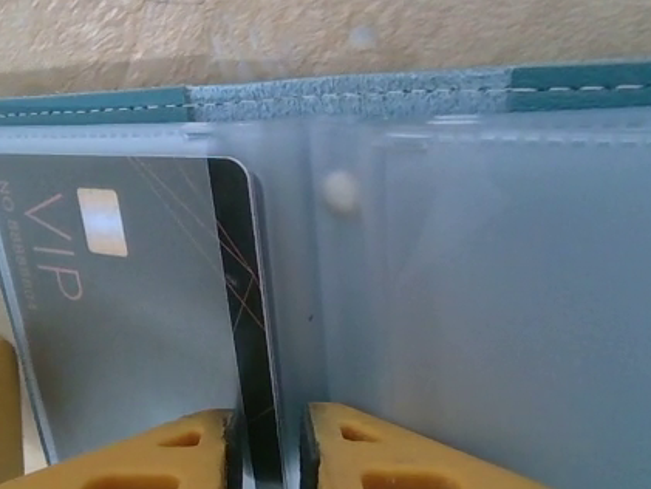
To reach the black card @ (118, 294), the card holder @ (613, 310) would have to move horizontally in the image, toward the left.
the black card @ (118, 294) is the destination; in depth from the camera, the card holder @ (613, 310) goes farther
